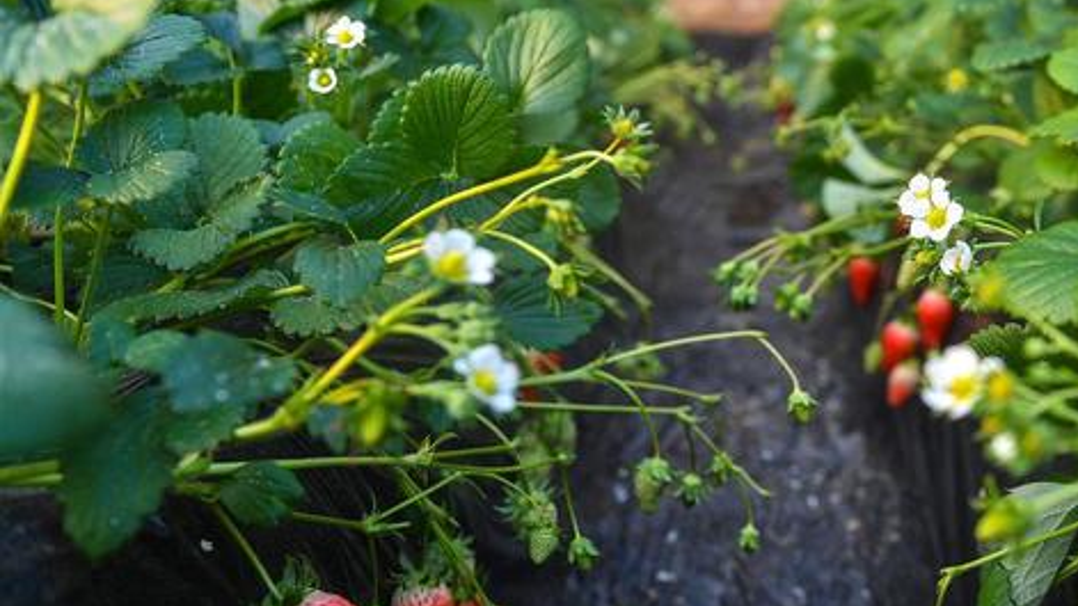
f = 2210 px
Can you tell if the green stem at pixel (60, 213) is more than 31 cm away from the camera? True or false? True.
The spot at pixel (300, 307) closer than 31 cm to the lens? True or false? False.
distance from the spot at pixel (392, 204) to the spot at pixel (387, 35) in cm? About 23.1 cm.
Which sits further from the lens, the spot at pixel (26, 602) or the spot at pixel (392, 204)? The spot at pixel (392, 204).
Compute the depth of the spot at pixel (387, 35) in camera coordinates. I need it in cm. About 97.0 cm.
